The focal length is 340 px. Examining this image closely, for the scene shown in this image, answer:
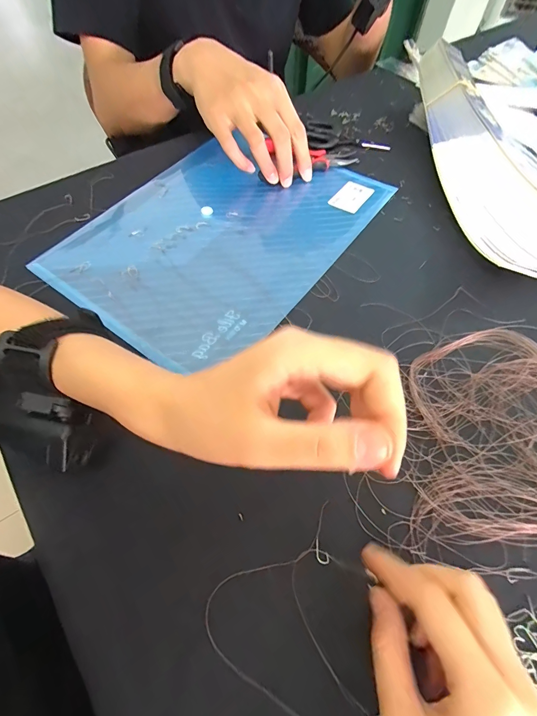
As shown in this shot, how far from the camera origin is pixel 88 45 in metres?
0.479

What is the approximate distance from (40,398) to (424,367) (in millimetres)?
280

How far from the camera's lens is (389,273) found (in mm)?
340

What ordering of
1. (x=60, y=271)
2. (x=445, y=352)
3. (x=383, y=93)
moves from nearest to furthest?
(x=445, y=352)
(x=60, y=271)
(x=383, y=93)

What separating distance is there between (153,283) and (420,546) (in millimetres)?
298

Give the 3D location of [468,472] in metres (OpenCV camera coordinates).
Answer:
(0.140, 0.080, 0.241)

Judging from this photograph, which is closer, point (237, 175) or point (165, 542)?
point (165, 542)

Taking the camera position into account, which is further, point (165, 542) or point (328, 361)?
point (165, 542)

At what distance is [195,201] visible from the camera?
0.369 meters

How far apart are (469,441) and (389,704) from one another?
165 millimetres

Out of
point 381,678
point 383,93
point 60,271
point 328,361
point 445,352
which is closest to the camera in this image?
point 328,361

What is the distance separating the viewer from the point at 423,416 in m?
0.262

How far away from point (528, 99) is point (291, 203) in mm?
409

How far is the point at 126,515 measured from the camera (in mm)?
234

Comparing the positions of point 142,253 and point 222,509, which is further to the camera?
point 142,253

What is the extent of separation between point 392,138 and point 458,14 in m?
1.606

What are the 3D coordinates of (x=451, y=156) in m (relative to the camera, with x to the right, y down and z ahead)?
(0.214, -0.235, 0.400)

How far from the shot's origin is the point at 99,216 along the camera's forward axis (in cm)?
36.4

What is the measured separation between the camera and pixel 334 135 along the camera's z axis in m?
0.444

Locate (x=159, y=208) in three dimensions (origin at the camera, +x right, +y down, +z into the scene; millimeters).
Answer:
(-115, -158, 362)

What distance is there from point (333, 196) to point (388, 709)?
417 mm

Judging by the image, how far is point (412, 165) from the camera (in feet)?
1.383

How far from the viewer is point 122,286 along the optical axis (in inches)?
12.55
